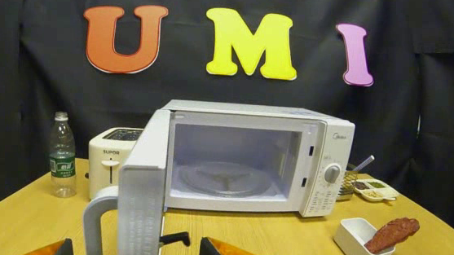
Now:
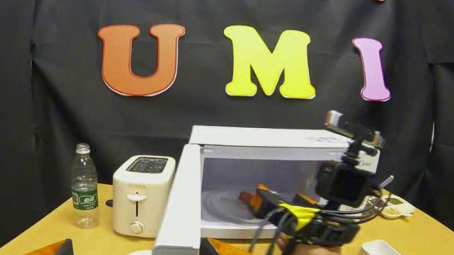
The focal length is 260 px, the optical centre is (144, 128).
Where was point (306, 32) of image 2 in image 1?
[288, 16]
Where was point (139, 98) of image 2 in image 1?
[121, 75]
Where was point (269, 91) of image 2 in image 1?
[249, 71]
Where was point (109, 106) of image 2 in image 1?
[92, 82]
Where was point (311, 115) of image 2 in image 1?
[291, 96]
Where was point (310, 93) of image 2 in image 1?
[291, 74]
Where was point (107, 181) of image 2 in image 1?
[85, 152]
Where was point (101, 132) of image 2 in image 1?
[83, 107]
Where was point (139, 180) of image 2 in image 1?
[114, 146]
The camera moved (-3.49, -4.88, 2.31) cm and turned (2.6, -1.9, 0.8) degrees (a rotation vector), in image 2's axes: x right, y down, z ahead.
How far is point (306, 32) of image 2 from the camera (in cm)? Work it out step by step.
Same point in image 1: (288, 16)
Lens distortion: too large to triangulate
Estimated depth ~ 79.0 cm
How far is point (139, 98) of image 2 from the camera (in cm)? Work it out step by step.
Same point in image 1: (121, 75)
Lens distortion: too large to triangulate
Estimated depth ~ 88.6 cm
